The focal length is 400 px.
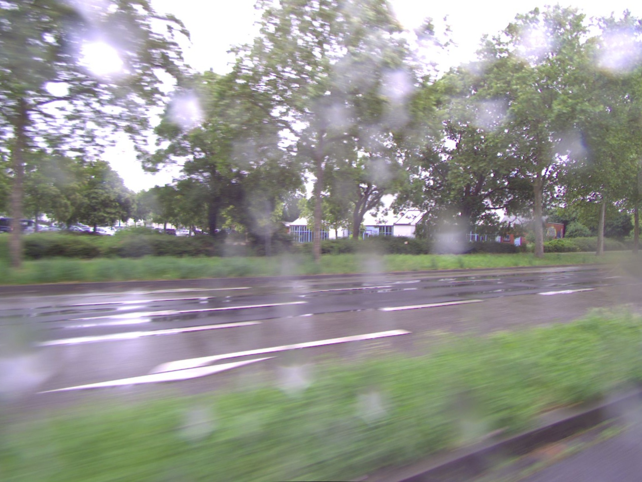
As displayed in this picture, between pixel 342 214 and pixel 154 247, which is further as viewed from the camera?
pixel 342 214

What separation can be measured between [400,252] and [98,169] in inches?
712

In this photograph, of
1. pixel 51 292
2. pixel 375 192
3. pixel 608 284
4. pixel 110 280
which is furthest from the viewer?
pixel 375 192

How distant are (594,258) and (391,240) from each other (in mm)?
15617

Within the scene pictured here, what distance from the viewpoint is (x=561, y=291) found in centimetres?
1167

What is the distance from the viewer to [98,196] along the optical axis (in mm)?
47105

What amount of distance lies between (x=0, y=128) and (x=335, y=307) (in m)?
17.4

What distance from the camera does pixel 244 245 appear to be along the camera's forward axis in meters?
27.4

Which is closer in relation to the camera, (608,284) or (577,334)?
(577,334)

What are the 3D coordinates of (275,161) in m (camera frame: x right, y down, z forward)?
(-2.51, -4.21, 21.95)

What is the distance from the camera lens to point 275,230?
2667cm

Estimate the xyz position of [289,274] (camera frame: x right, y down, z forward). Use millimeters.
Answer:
(-1230, 1287, 15544)

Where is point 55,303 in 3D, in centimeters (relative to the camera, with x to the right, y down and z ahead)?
(-793, 179, 1183)

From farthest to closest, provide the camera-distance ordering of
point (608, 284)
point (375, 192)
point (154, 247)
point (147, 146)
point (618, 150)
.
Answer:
point (375, 192) > point (618, 150) > point (154, 247) > point (147, 146) > point (608, 284)

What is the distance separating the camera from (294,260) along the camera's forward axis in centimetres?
1913

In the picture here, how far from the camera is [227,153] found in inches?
699

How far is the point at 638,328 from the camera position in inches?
214

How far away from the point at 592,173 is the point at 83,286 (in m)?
35.3

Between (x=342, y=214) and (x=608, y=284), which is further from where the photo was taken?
(x=342, y=214)

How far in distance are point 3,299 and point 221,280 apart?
6.22 metres

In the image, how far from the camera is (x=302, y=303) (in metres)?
9.12

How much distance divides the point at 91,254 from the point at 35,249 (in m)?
2.41

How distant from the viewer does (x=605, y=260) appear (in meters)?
31.2
